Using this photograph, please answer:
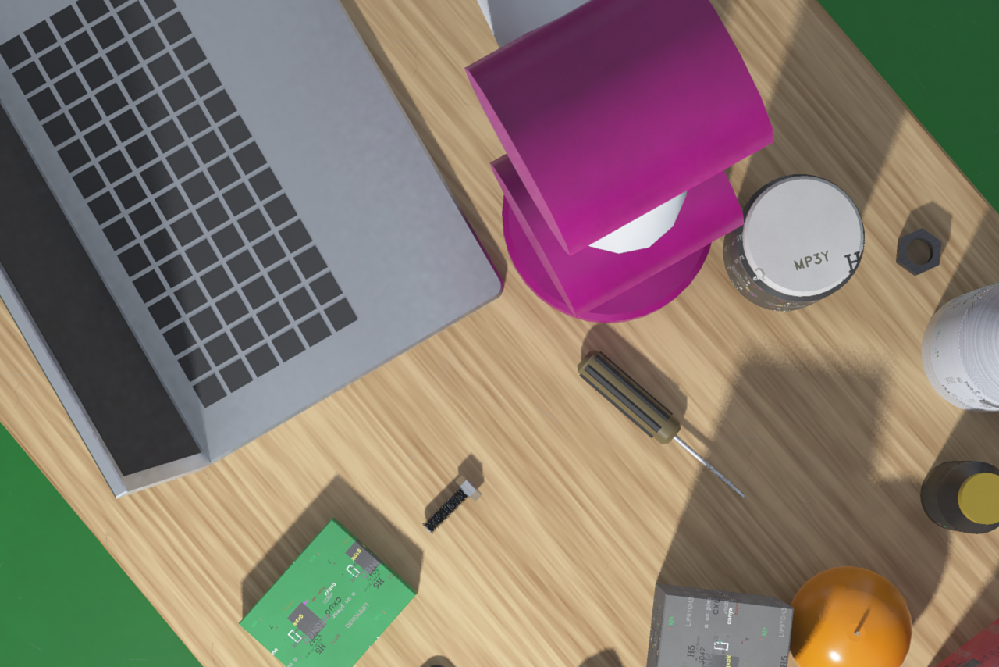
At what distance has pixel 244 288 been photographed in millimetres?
1743

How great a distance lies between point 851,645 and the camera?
167.3 cm

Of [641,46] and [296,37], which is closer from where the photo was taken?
[641,46]

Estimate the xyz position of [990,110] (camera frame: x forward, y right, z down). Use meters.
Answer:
(2.610, 0.462, -0.209)

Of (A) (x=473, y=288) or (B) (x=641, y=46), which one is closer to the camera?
(B) (x=641, y=46)

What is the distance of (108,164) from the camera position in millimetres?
1747

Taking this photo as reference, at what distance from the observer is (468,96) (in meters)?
1.76

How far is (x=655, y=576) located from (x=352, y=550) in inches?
7.56

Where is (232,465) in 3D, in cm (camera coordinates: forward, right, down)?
(175.1, -16.8, 8.3)

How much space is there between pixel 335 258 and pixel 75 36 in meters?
0.22

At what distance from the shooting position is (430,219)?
1.75 metres

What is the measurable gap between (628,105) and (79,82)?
592 mm

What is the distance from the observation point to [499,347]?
5.751 feet

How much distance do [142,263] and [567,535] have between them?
31.7 cm

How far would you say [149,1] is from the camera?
1.75 metres

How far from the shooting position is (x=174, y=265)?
5.720ft

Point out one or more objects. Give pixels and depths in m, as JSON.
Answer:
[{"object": "laptop", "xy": [214, 220], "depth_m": 1.745}, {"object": "screwdriver", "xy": [638, 404], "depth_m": 1.732}]
